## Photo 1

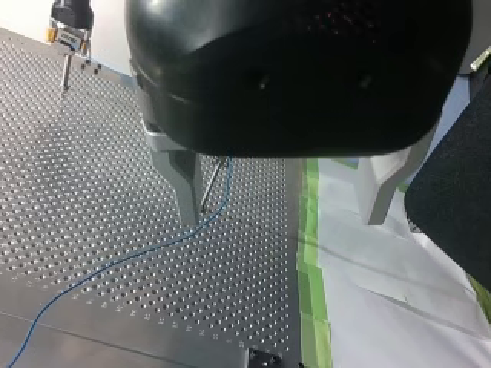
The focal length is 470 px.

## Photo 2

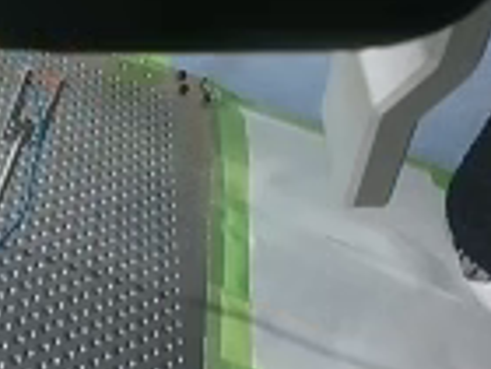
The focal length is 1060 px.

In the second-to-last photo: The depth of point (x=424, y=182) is 113.1 centimetres.
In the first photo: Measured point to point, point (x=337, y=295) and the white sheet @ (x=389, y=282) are 15.0 centimetres apart.
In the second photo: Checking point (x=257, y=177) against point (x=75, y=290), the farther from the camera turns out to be point (x=257, y=177).
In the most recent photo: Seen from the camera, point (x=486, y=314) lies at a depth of 112.4 centimetres.
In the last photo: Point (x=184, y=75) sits 121.7 centimetres from the camera.
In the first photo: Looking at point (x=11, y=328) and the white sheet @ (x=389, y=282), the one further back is the white sheet @ (x=389, y=282).
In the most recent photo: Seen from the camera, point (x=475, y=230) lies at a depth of 120.5 centimetres.
